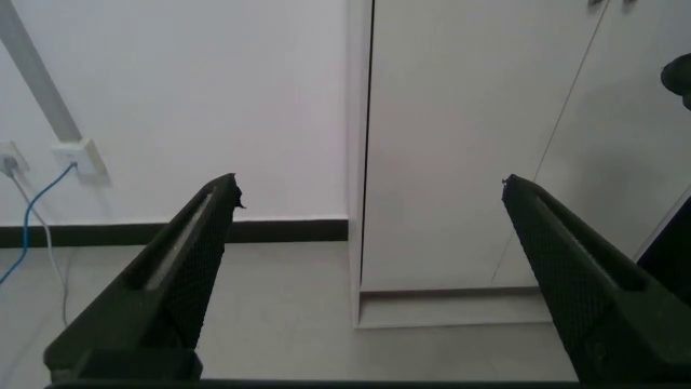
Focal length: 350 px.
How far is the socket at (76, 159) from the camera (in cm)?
57.2
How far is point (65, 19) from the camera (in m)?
0.495
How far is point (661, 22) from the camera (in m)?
0.319
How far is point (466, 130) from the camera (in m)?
0.375
